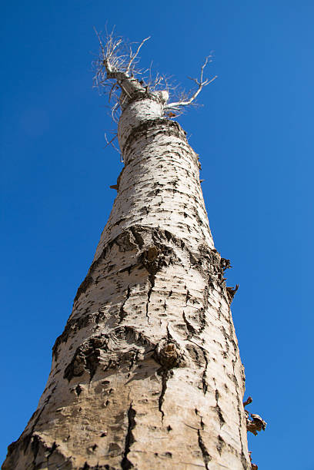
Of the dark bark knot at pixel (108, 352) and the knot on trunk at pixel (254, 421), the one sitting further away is the knot on trunk.
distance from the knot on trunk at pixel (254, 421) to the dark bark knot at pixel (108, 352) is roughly 28 centimetres
